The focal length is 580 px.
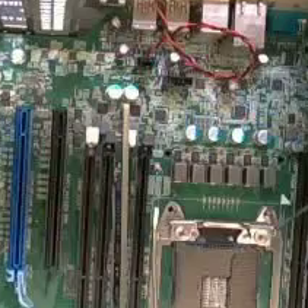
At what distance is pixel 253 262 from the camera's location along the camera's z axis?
1.121 feet

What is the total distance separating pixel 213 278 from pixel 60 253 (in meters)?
0.090

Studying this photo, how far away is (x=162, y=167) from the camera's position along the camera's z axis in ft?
1.098

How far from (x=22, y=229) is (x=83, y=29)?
0.393 ft

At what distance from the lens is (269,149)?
13.62 inches

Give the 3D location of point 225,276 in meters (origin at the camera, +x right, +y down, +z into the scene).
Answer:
(0.040, 0.071, 0.338)

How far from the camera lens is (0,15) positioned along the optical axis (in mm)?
286

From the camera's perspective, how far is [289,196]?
348mm

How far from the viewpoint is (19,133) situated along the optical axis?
0.312 m

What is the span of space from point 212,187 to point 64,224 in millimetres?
87

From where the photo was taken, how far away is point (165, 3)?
31.9 centimetres

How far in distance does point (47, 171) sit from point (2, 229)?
0.042 metres

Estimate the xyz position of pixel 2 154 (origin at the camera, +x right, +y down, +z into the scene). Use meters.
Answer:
(-0.086, 0.000, 0.318)

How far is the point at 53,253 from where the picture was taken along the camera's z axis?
31.7 cm

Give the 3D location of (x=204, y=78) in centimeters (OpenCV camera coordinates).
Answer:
(2.8, -4.3, 34.0)

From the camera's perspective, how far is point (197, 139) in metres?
0.338
